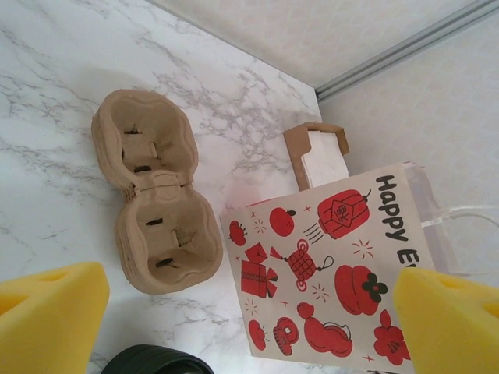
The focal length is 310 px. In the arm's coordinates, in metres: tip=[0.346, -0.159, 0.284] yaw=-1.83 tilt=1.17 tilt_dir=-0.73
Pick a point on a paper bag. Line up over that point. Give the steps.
Paper bag: at (317, 255)
Spot straight below the gripper: (26, 310)
Offset right in the image ~ 0.241 m
Offset up in the image ~ 0.069 m
Image right, in the arm's axes = (cos(yaw), sin(yaw)) = (cos(-1.83), sin(-1.83)) = (-0.256, -0.967)
Image up, in the arm's axes = (-sin(yaw), cos(yaw)) = (0.967, -0.256)
Move = offset right * image right + offset up * image up = 0.241 * (-0.256, -0.967) + 0.069 * (0.967, -0.256) = (0.005, -0.251) m
Target = tip + move = (0.346, -0.159) + (0.005, -0.251) = (0.351, -0.410) m
Distance to move = sqrt(0.005**2 + (-0.251)**2) = 0.251 m
Lined up already (within 0.02 m)? 0.251 >= 0.02, so no
